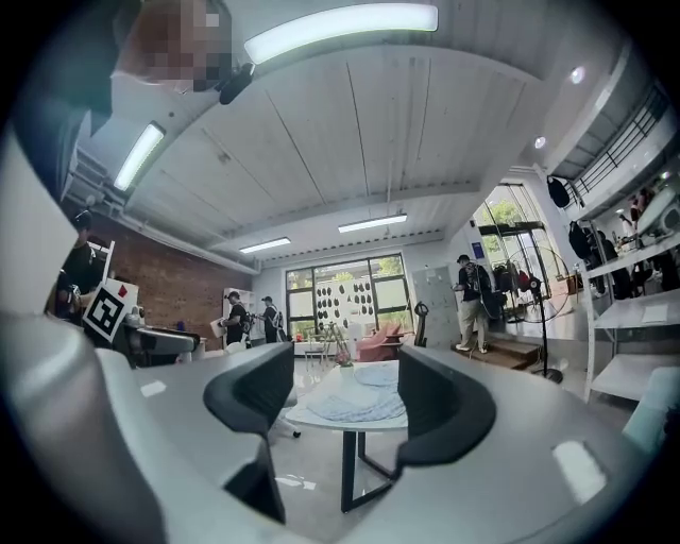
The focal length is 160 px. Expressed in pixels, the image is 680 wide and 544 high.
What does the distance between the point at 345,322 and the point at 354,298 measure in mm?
709

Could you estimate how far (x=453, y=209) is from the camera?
2.971 meters

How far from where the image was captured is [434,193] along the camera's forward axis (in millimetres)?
2231

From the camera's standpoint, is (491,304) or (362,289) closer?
(491,304)

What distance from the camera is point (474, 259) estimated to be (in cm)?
360.1

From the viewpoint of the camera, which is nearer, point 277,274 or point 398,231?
point 398,231

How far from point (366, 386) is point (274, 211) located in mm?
2848

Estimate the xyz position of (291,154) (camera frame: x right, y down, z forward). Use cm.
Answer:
(-62.9, -135.0, 163.5)

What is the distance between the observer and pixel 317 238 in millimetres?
3800

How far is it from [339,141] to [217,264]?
13.265ft

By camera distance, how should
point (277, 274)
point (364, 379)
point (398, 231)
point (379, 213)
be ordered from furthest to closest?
point (277, 274) → point (398, 231) → point (379, 213) → point (364, 379)

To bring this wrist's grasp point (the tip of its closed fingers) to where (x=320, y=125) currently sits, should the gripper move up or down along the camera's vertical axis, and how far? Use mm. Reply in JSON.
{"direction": "up", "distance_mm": 1532}

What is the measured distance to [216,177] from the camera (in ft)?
5.528

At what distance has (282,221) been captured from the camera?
2.675 metres

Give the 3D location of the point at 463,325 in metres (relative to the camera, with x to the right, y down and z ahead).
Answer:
(2.168, 1.061, 2.417)

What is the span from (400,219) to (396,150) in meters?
1.116

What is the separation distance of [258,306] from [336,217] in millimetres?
3613

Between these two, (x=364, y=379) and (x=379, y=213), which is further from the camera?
(x=379, y=213)

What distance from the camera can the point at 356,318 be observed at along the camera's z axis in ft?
12.095

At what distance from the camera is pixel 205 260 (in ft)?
10.453

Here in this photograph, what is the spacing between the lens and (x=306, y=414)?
44.6cm

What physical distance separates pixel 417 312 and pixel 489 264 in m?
3.573

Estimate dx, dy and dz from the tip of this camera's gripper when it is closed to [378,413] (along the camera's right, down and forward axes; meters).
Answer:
(0.124, 0.443, 0.317)

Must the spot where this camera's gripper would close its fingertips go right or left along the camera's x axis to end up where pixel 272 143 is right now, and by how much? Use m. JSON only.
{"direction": "left", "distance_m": 0.801}

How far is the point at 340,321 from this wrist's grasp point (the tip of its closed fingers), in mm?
4398

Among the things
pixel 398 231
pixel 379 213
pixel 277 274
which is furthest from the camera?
pixel 277 274

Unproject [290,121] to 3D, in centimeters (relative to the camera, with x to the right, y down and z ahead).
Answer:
(-54.3, -147.6, 124.2)
